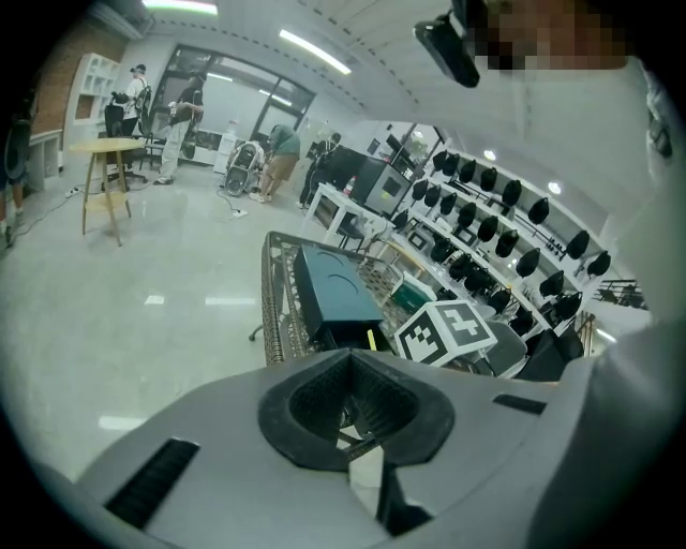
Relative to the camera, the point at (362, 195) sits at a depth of 144.5 cm.
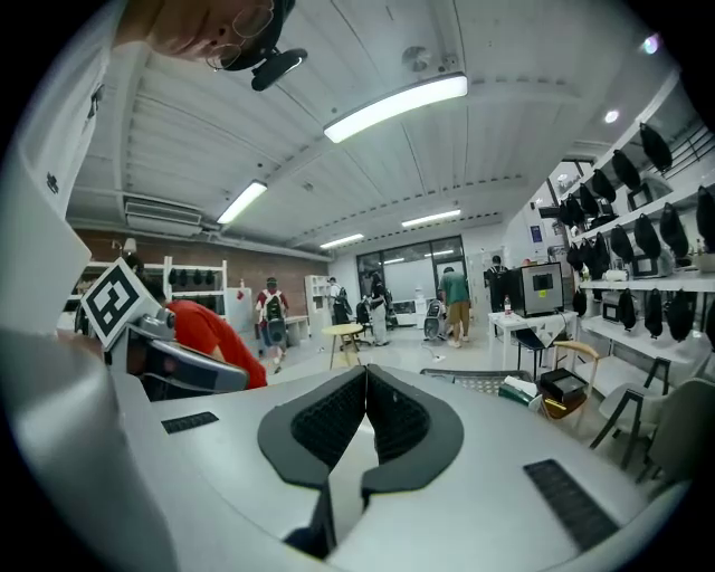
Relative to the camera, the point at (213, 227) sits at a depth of 253.8 cm.
